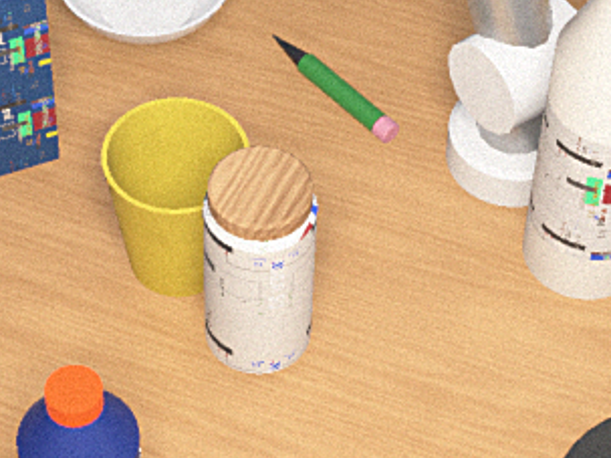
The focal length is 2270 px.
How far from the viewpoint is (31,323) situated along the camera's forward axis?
138.6 cm

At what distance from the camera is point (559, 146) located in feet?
4.308

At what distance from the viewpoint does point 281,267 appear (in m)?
1.279

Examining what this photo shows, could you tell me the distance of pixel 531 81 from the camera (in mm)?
1365

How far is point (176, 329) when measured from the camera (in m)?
1.386

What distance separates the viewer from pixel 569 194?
4.379 ft

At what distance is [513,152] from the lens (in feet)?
4.689
